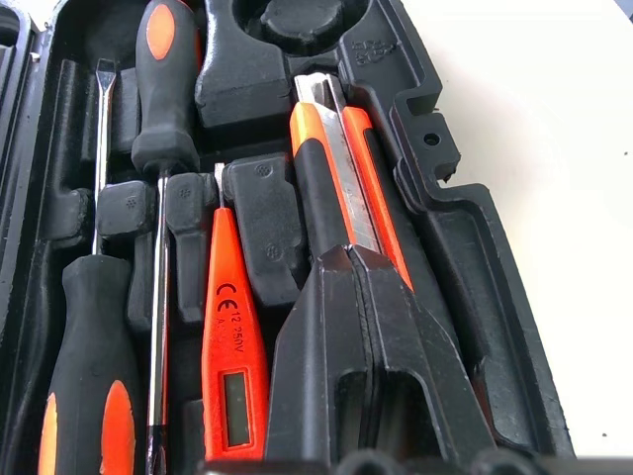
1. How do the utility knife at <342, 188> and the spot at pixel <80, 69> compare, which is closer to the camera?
the utility knife at <342, 188>
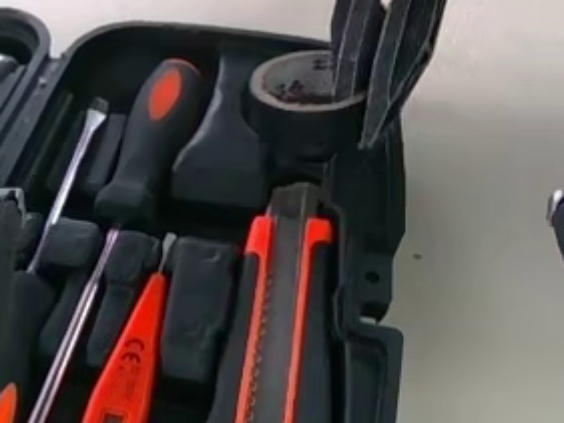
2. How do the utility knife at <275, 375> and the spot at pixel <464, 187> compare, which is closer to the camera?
the utility knife at <275, 375>
